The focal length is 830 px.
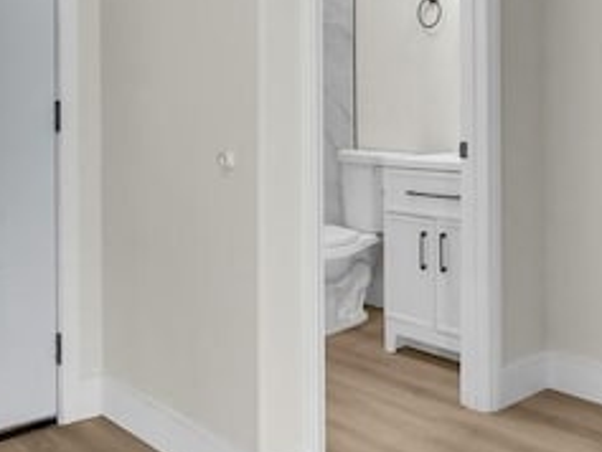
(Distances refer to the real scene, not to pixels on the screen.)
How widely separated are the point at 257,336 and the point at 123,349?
891 millimetres

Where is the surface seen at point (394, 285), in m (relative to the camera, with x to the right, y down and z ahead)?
(0.45, 0.27, 3.87)

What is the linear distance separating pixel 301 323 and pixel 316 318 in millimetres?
51

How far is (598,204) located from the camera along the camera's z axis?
3.11 m

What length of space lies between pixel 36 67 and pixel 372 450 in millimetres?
1779

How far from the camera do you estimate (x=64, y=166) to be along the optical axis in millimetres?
3157

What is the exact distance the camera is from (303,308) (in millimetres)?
2537

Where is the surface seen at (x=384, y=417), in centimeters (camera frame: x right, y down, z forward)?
(32, 70, 317)

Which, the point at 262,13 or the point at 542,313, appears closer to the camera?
the point at 262,13

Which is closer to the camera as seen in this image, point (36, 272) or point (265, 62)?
point (265, 62)

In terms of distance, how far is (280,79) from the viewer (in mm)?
2379

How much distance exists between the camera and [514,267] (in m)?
3.22

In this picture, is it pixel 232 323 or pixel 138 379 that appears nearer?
pixel 232 323

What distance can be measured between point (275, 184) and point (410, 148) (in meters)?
1.94

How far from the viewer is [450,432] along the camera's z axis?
9.84 ft

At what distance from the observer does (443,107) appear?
401cm

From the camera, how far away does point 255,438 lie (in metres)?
2.49

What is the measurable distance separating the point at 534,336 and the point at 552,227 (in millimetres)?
446

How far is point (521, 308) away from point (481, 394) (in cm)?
37

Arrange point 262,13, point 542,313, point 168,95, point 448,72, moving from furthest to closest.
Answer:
point 448,72
point 542,313
point 168,95
point 262,13

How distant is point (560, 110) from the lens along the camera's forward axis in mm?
3189

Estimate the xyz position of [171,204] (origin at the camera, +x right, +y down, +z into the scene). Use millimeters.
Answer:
(-413, -80, 2811)

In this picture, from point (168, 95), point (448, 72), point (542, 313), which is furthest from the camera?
point (448, 72)
